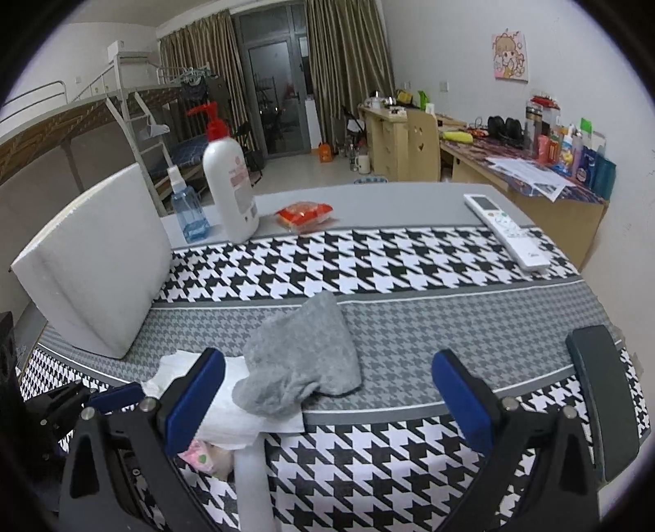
The vector from the tissue at (229, 413) to the white remote at (506, 231) has a length of 35.7 centimeters.
The distance between the lens and the white pump bottle at (229, 188) is 28.7 centimeters.
Of the two, the white strip at (252, 483) and the blue spray bottle at (188, 209), the farther is the blue spray bottle.
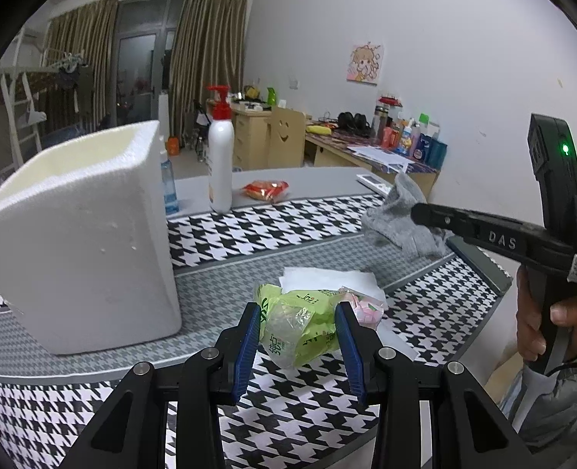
The vector from the pink pack at (367, 310) to the grey sock at (403, 230) has a length of 9.6 centimeters.
The distance between the lens and the grey sock at (403, 230) is 18.7 centimeters.
Of the two, point (411, 225) and the pink pack at (367, 310), the farther is point (411, 225).
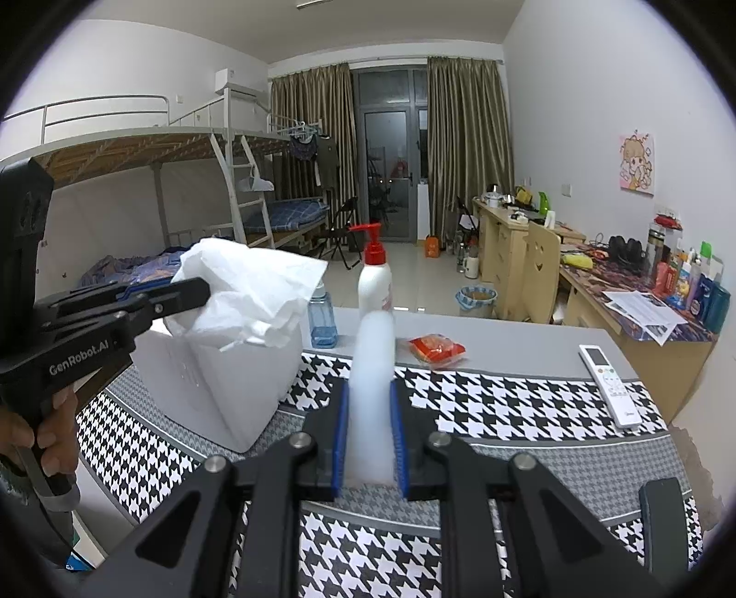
The vector from the foam box at (220, 382) to the houndstooth tablecloth at (506, 399) has a length of 33.8 centimeters.
The distance between the lens and point (163, 314) is 12.8 centimeters.
Of the two, the foam box at (220, 382) and the houndstooth tablecloth at (506, 399), the farther is the houndstooth tablecloth.
